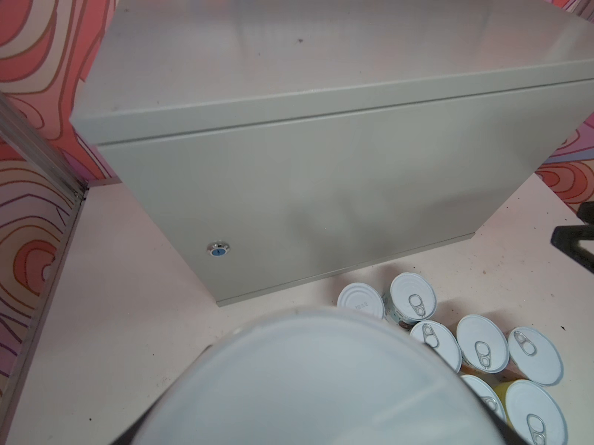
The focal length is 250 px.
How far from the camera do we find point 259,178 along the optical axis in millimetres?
241

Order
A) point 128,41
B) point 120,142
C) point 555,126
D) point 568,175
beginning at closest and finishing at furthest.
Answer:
1. point 120,142
2. point 128,41
3. point 555,126
4. point 568,175

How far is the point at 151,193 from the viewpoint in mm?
226

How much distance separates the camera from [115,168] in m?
0.200

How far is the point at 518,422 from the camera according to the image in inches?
11.85

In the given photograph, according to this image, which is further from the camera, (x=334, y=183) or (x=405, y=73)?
(x=334, y=183)

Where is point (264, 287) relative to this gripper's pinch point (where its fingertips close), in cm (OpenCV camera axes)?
(-6.2, 5.5, 34.6)

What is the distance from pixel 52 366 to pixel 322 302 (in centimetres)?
42.5

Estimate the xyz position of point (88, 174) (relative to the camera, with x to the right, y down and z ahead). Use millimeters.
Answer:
(-490, -108, 632)

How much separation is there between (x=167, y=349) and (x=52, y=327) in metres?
0.197

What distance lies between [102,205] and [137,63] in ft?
1.627

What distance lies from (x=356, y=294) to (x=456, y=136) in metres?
0.253

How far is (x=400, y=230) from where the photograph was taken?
0.406 m

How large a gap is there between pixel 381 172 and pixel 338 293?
257 millimetres

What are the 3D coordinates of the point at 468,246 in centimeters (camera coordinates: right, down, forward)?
(36.9, 4.9, 50.5)

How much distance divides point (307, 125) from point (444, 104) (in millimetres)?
132

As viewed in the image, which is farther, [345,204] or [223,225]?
[345,204]

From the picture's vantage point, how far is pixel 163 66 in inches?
7.83

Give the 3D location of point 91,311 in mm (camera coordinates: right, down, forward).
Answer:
(-348, 141, 457)

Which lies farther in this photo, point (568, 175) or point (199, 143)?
point (568, 175)

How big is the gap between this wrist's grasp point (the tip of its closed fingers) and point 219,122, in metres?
0.164

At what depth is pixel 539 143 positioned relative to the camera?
1.010ft

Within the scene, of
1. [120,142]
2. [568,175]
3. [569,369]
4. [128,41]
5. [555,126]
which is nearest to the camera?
[120,142]

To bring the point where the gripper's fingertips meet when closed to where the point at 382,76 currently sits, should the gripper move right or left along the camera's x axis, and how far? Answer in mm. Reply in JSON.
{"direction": "right", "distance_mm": 63}

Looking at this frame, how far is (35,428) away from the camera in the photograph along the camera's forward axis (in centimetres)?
37.5

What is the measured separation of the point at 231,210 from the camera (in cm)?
26.8

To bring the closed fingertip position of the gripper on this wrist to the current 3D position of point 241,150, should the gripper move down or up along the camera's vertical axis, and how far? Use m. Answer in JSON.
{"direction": "up", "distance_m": 0.106}
